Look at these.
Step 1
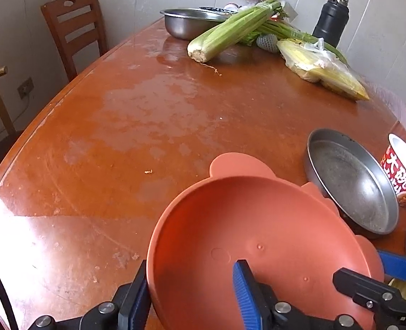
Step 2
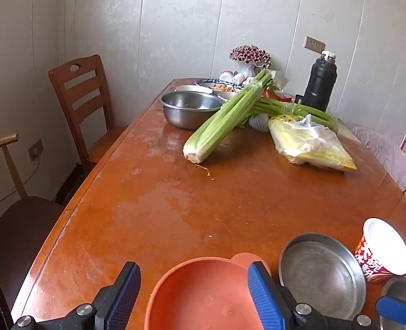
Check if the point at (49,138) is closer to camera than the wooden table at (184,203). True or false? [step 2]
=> False.
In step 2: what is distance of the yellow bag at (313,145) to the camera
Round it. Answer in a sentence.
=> It's about 0.43 metres away.
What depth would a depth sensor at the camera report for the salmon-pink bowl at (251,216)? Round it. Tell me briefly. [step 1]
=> Somewhere near 0.15 metres.
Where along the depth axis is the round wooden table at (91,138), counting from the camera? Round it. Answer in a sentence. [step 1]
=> It's roughly 0.19 metres from the lens.
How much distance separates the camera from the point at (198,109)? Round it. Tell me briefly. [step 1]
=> Somewhere near 0.24 metres.
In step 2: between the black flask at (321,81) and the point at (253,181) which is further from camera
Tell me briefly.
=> the black flask at (321,81)
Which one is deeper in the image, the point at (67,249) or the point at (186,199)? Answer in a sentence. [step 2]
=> The point at (186,199) is further.
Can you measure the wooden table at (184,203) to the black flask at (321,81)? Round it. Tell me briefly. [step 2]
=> Just about 0.70 metres.
